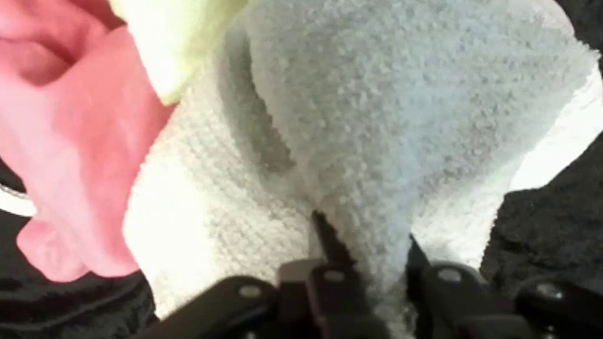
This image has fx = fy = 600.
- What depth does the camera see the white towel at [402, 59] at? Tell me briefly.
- 15.1 centimetres, roughly.
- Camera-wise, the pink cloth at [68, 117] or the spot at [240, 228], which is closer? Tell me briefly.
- Closer: the spot at [240, 228]
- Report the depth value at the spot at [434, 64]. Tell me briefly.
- Roughly 15.4 centimetres from the viewpoint.
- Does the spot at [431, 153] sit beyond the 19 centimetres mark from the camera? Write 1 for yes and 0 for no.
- 0
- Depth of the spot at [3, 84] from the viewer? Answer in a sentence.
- The camera is 21.8 centimetres from the spot at [3, 84].
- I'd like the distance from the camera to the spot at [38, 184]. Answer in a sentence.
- It's about 25.3 centimetres away.
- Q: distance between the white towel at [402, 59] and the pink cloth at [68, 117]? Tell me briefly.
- roughly 14.5 centimetres
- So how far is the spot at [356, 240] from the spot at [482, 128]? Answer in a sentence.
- It's about 4.6 centimetres.
